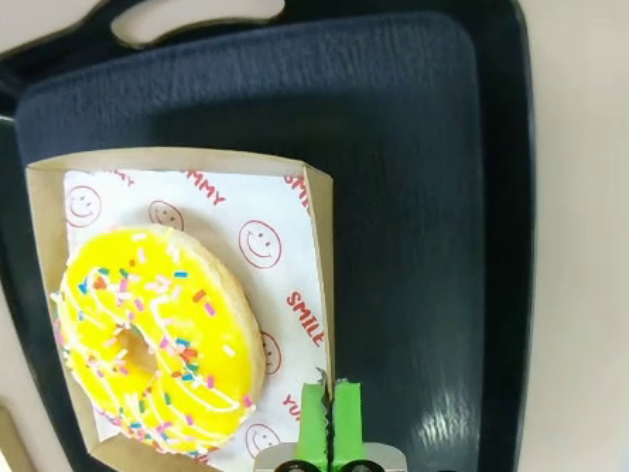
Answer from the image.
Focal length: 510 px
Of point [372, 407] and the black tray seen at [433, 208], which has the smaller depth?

black tray seen at [433, 208]

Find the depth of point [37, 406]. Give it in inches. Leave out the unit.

12.8

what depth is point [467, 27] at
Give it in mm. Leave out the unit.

212

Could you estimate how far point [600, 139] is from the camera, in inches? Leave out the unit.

8.6

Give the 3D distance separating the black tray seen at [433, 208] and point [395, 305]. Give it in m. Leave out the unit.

0.054

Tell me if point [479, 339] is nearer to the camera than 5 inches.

no

